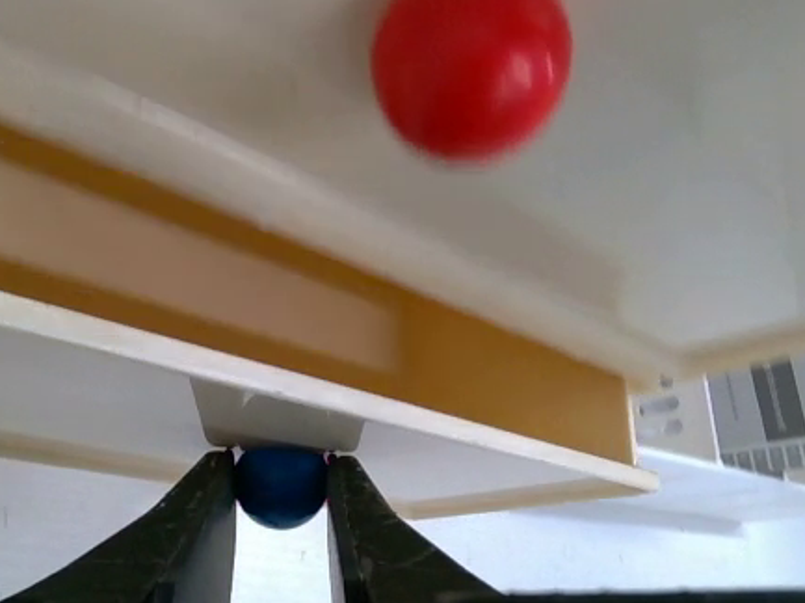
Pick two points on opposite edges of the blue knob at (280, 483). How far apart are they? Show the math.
Physical span ≈ 1.7 cm
Edge pixels: (280, 445), (280, 529)
Apparent span = 529 - 445 = 84 px
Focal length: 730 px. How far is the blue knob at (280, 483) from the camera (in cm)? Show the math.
Distance = focal length × physical span / apparent span = 730 × 1.7 / 84 = 14.8 cm
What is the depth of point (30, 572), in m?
0.224
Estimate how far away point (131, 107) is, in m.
0.084
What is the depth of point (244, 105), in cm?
8.4
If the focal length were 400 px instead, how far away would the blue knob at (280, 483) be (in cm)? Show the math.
Distance = focal length × physical span / apparent span = 400 × 1.7 / 84 = 8.1 cm
